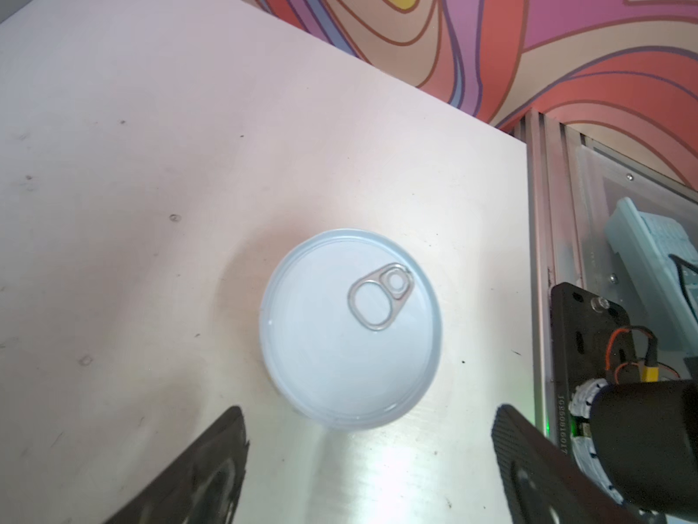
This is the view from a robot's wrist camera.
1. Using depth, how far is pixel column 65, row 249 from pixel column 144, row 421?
Looks like 92 millimeters.
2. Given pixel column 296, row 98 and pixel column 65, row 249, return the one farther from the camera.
pixel column 296, row 98
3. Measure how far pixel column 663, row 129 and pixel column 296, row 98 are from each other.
It's about 398 millimeters.
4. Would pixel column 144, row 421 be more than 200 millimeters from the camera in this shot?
No
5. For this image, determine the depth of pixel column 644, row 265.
Its depth is about 216 millimeters.
